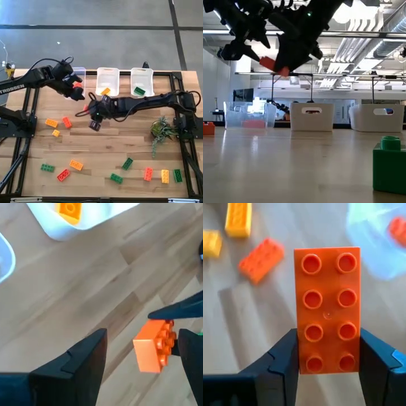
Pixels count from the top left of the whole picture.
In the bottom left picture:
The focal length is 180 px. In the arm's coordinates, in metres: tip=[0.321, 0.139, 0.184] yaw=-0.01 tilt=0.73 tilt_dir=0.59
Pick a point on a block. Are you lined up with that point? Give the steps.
Block: pixel (153, 346)
Going straight down, the gripper lands at: (57, 323)
Error right in the picture ≈ 0.047 m
Error up in the picture ≈ -0.017 m
Picture right, in the arm's axes = (cos(yaw), sin(yaw)) = (cos(-0.01), sin(-0.01)) = (1.000, -0.010)
Picture up, in the arm's axes = (-sin(yaw), cos(yaw)) = (0.010, 1.000)
Move = error right × picture right + error up × picture up = 0.047 × (1.000, -0.010) + (-0.017) × (0.010, 1.000) = (0.047, -0.017) m
New position = tip + move = (0.321, 0.139) + (0.047, -0.017) = (0.368, 0.122) m
Distance to move = √(0.047² + (-0.017)²) = 0.050 m
Lined up (within 0.02 m)? 0.050 ≥ 0.02, so no
